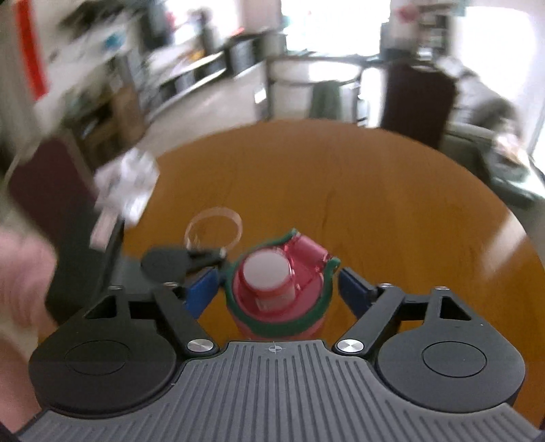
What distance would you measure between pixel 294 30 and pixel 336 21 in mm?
819

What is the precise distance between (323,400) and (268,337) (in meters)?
0.109

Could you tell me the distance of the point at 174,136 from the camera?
2.455 m

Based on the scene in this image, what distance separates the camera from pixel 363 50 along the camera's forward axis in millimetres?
3363

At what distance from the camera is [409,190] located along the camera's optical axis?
0.512 metres

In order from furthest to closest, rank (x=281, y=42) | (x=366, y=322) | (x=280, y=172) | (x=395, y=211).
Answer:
(x=281, y=42) → (x=280, y=172) → (x=395, y=211) → (x=366, y=322)

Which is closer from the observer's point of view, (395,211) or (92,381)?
(92,381)

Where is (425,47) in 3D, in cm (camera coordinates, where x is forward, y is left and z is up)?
(205.3, -172.9, 203.6)

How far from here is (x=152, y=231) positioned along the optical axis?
0.445 metres

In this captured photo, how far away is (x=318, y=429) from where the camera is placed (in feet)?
0.109

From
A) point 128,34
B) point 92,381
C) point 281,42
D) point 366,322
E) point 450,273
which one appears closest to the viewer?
point 92,381

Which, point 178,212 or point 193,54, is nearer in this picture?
point 178,212

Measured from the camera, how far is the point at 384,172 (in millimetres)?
564

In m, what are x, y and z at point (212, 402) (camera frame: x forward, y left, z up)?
(0.041, 0.013, -0.037)

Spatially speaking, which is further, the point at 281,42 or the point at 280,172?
the point at 281,42

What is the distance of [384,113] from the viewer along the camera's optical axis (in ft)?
3.613

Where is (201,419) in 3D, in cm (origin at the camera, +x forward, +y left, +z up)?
(3.6, 1.5, -3.8)

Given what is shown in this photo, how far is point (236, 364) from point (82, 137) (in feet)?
9.188

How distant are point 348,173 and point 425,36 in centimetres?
296.9

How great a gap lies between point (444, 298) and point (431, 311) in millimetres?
12

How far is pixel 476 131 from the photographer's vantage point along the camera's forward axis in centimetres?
124.0

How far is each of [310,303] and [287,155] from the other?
0.534m

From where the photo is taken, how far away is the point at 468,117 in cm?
145.2
